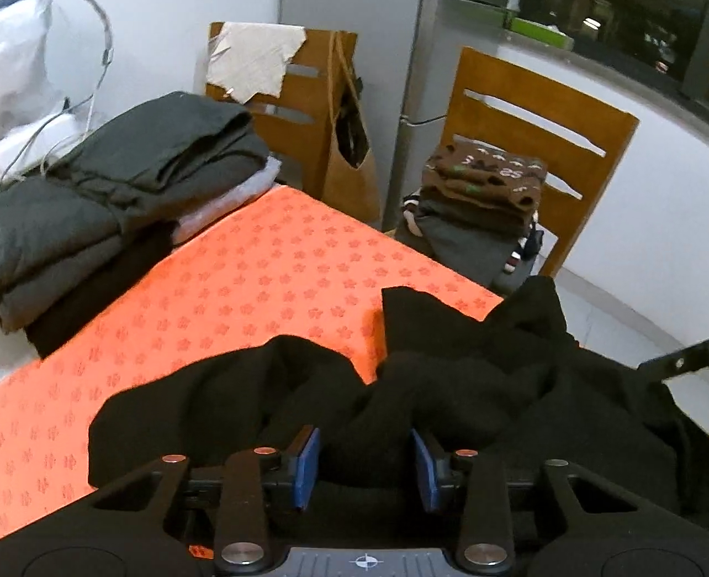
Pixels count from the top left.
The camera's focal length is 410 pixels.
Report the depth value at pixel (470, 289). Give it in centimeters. 36.8cm
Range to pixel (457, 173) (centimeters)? 67.1cm
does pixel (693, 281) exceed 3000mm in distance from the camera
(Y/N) N
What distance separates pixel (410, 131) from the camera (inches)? 43.0in
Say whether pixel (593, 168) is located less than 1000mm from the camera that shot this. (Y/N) Y
